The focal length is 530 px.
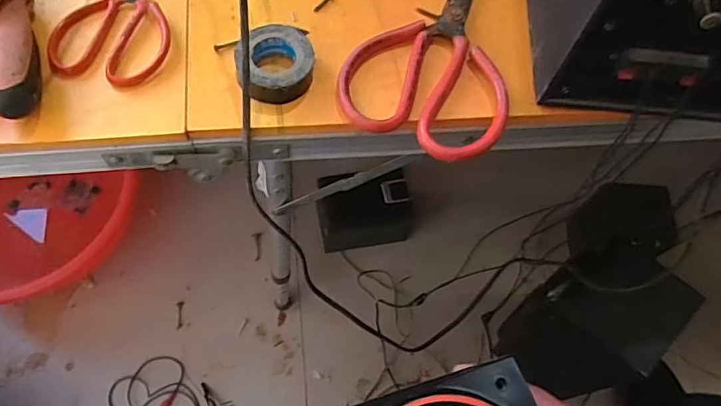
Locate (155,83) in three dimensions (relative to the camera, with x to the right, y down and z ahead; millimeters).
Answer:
(-143, -82, 368)

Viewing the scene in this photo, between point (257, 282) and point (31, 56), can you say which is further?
point (257, 282)

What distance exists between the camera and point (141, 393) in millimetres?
767

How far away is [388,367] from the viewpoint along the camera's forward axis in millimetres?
809

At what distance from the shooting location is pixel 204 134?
358mm

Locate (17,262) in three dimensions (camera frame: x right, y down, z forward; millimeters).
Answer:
(-590, 102, 873)

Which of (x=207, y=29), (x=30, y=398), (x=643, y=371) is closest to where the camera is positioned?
(x=207, y=29)

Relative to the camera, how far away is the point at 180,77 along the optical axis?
0.372 meters

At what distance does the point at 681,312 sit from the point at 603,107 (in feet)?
1.125

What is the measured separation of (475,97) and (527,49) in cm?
6.0

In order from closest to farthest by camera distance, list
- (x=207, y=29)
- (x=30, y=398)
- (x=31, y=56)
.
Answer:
1. (x=31, y=56)
2. (x=207, y=29)
3. (x=30, y=398)

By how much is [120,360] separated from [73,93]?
56.7cm

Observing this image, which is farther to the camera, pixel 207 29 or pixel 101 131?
pixel 207 29

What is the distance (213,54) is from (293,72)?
6.6cm

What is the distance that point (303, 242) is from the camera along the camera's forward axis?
892 mm

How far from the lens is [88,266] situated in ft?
2.515

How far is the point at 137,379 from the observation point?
2.547 ft

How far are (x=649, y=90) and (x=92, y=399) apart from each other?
80.9 cm

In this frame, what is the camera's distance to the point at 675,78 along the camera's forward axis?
347 mm

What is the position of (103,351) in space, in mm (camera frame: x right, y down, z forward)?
(-406, 234, 796)

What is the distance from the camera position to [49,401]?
2.487 feet

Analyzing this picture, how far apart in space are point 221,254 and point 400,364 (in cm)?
33.8

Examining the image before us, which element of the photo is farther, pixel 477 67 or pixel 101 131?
pixel 477 67
